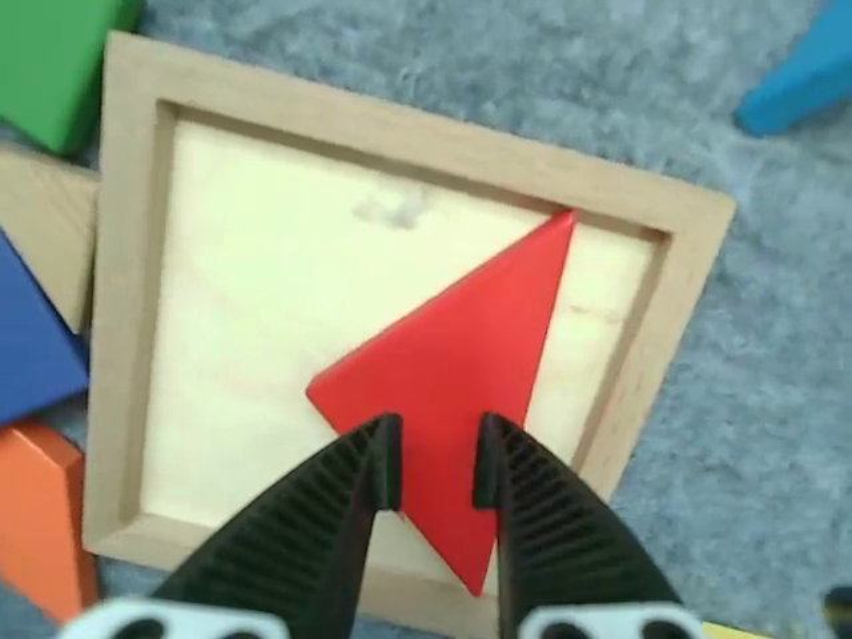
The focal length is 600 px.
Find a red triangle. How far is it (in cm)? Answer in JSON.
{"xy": [466, 361], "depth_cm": 12.7}
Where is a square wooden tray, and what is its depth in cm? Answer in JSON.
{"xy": [121, 266], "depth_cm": 12.4}
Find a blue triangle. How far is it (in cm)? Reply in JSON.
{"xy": [27, 334], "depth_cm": 12.9}
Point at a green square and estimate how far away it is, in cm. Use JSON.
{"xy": [53, 55], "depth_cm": 11.1}
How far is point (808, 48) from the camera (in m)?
0.106
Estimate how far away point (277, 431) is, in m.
0.143
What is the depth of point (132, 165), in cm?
11.7
